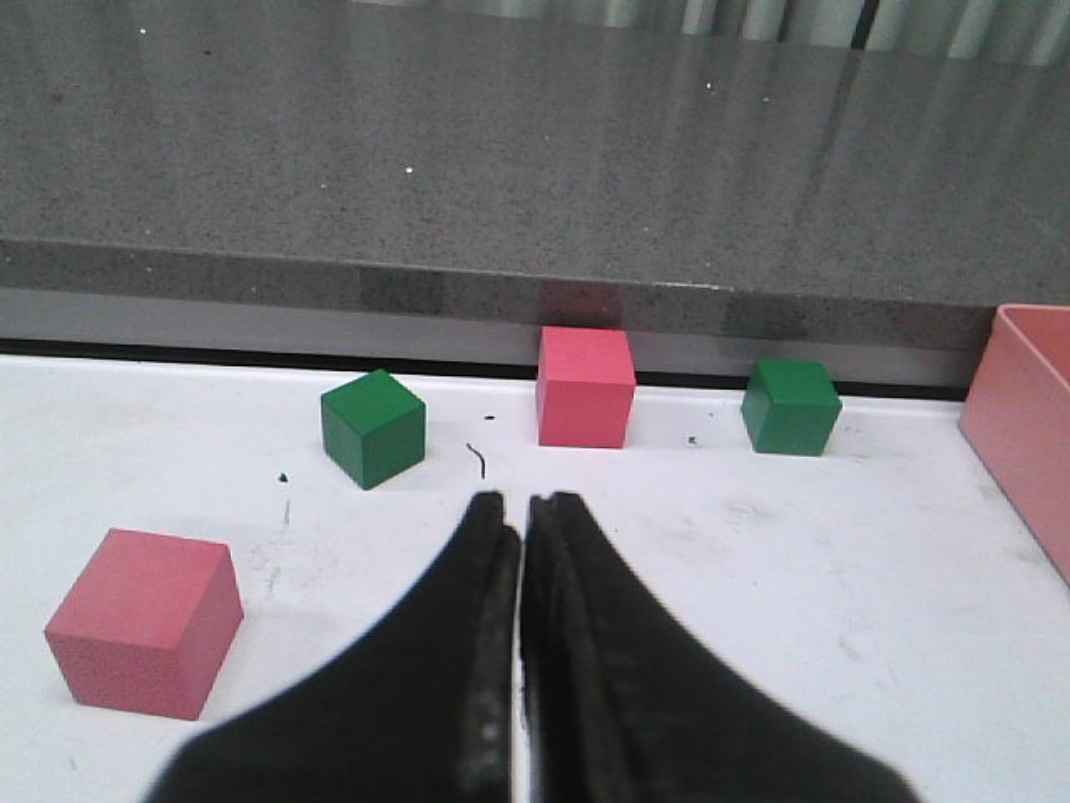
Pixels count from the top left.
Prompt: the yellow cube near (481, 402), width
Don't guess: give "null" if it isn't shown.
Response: null

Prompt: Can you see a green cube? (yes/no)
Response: yes

